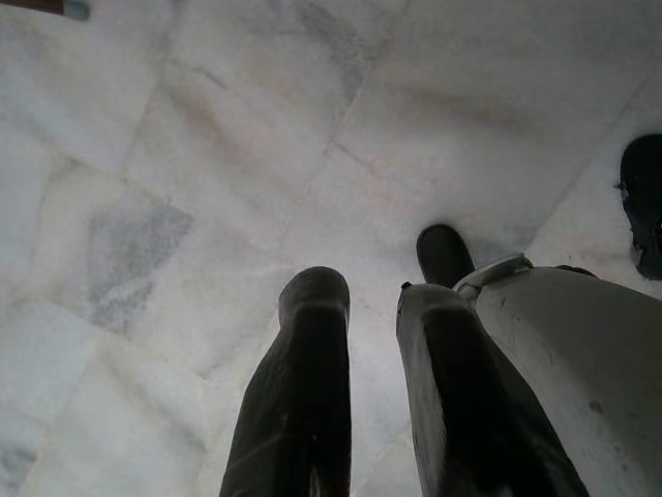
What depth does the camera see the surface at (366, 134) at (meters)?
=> Approximately 0.613 m.
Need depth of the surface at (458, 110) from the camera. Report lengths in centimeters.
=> Maybe 59.0 cm.
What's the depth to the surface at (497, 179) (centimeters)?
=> I'd estimate 59.5 cm.
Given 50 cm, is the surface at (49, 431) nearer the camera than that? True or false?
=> false
